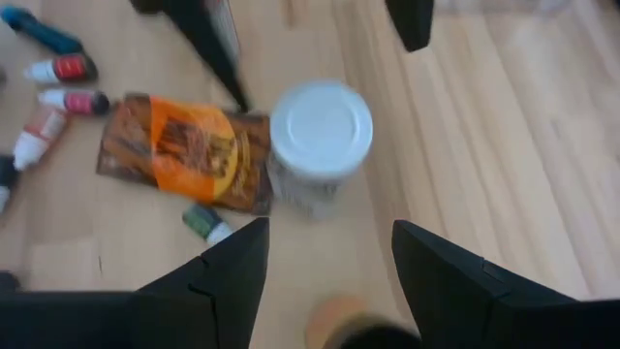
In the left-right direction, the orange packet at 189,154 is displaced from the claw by 9.7 cm left.
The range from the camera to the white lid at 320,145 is 13.4 cm.
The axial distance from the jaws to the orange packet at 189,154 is 12.5 cm.
